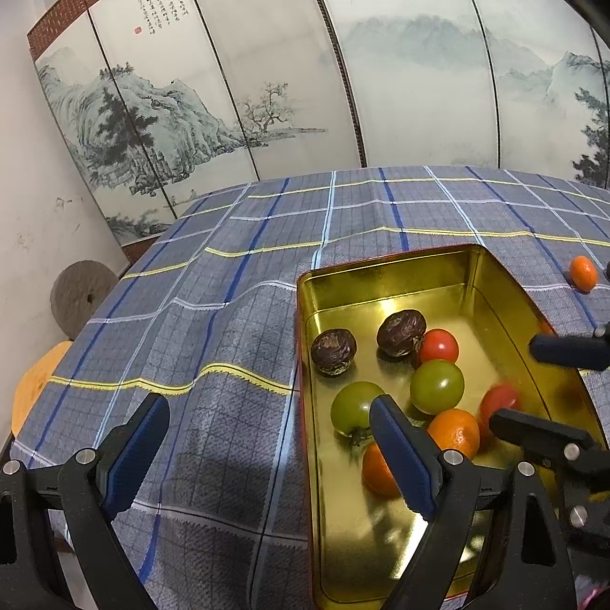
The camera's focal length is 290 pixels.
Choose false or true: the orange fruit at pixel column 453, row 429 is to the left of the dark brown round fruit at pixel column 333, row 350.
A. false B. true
A
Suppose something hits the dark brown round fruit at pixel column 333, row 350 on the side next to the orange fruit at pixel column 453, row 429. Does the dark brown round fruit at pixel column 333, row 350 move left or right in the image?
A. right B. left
B
